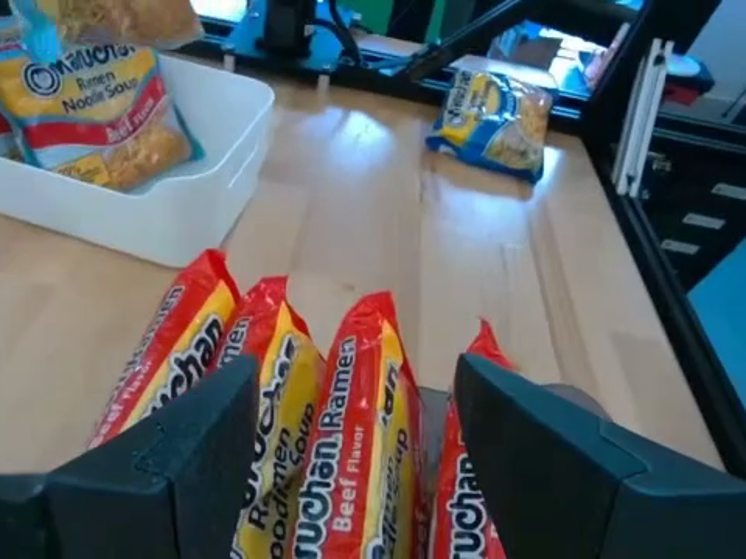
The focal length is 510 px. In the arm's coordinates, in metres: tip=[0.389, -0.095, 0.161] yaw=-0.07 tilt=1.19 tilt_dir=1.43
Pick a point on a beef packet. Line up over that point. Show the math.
Beef packet: at (465, 534)
Spot straight below the gripper: (301, 509)
Error right in the picture ≈ 0.053 m
Error up in the picture ≈ -0.004 m
Picture right, in the arm's axes = (cos(yaw), sin(yaw)) = (cos(-0.07), sin(-0.07)) = (0.998, -0.070)
Picture up, in the arm's axes = (-sin(yaw), cos(yaw)) = (0.070, 0.998)
Move = error right · picture right + error up · picture up = 0.053 · (0.998, -0.070) + (-0.004) · (0.070, 0.998) = (0.053, -0.008) m
Goal = tip + move = (0.389, -0.095) + (0.053, -0.008) = (0.442, -0.103) m
Distance to move = √(0.053² + (-0.008)²) = 0.054 m
Lined up before the move (within 0.02 m)? 0.054 ≥ 0.02, so no
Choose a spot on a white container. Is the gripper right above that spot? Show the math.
White container: at (165, 222)
Spot straight below the gripper: (301, 509)
Error right in the picture ≈ -0.084 m
Error up in the picture ≈ 0.201 m
Picture right, in the arm's axes = (cos(yaw), sin(yaw)) = (cos(-0.07), sin(-0.07)) = (0.998, -0.070)
Picture up, in the arm's axes = (-sin(yaw), cos(yaw)) = (0.070, 0.998)
Move = error right · picture right + error up · picture up = -0.084 · (0.998, -0.070) + 0.201 · (0.070, 0.998) = (-0.070, 0.206) m
Goal = tip + move = (0.389, -0.095) + (-0.070, 0.206) = (0.319, 0.111) m
Distance to move = √((-0.070)² + 0.206²) = 0.218 m
Lined up (within 0.02 m)? 0.218 ≥ 0.02, so no
